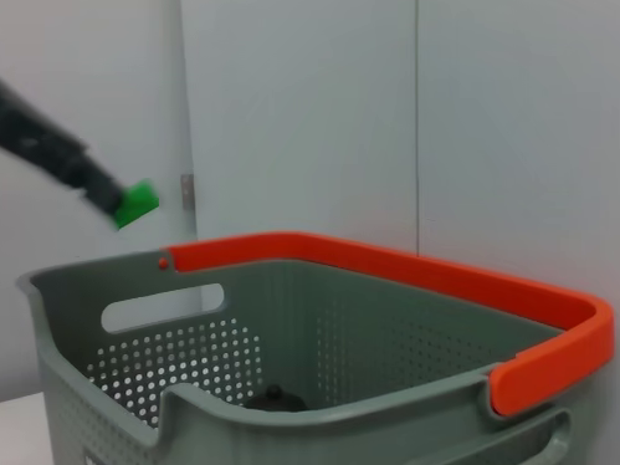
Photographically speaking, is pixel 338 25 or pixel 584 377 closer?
pixel 584 377

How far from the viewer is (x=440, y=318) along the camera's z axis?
528mm

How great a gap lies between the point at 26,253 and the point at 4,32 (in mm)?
222

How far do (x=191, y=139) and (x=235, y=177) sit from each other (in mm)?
91

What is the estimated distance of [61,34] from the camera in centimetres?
77.2

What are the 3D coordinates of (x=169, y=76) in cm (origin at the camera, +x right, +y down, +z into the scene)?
(-15.3, -17.0, 82.9)

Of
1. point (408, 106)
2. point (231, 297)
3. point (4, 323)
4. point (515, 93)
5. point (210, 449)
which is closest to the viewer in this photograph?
point (210, 449)

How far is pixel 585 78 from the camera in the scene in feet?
1.434

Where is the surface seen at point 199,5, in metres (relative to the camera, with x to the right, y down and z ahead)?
(-0.112, -0.230, 0.773)

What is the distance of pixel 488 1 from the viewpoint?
1.599ft

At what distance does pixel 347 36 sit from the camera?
608 millimetres

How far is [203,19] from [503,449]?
0.556 m

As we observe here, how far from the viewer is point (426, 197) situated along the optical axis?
1.850 feet

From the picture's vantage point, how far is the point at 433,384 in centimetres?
32.3

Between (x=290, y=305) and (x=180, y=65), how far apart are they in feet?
1.065

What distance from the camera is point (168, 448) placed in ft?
1.145

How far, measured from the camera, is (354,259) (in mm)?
605

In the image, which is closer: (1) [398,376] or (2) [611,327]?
(2) [611,327]

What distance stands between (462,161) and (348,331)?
176mm

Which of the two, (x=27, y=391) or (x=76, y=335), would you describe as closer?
(x=76, y=335)

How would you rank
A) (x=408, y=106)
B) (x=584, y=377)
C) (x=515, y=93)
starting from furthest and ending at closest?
(x=408, y=106)
(x=515, y=93)
(x=584, y=377)

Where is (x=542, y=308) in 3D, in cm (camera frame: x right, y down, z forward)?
(14.1, 4.6, 45.4)

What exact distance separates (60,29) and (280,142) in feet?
0.855
